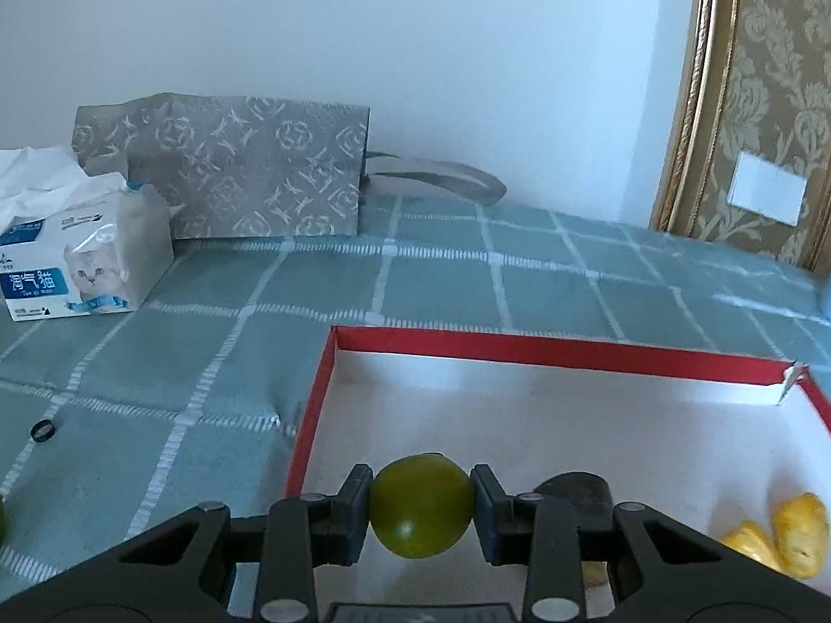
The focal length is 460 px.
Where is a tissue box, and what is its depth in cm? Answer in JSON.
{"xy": [80, 250], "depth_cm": 24.0}
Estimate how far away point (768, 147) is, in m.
0.508
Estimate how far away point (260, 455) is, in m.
0.201
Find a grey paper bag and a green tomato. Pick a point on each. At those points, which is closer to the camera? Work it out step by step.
Grey paper bag: pixel (222, 170), depth ≈ 34.6 cm
Green tomato: pixel (423, 513), depth ≈ 12.5 cm
Depths: 12.5 < 34.6
Closer to the camera: green tomato
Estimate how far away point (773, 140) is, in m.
0.500
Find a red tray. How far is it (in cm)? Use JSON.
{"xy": [549, 349], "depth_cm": 24.1}
